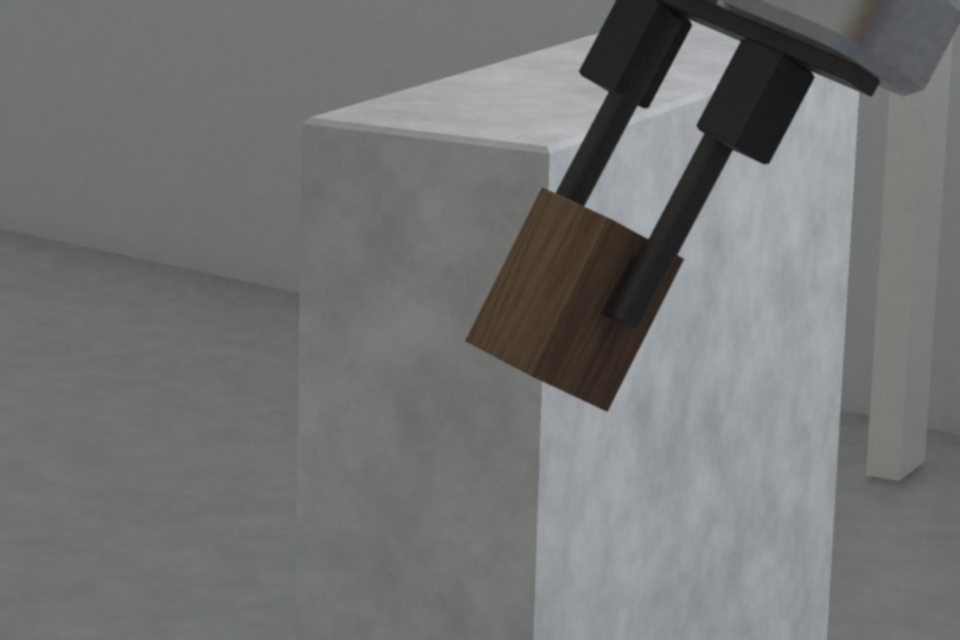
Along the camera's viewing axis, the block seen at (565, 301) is 97 centimetres out.
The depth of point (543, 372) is 98 centimetres.
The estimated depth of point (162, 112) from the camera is 534 centimetres.
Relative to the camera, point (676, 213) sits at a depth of 97 centimetres.
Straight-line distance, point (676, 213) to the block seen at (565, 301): 5 centimetres.
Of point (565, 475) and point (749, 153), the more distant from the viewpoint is point (565, 475).
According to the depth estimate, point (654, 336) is 215 centimetres from the camera.
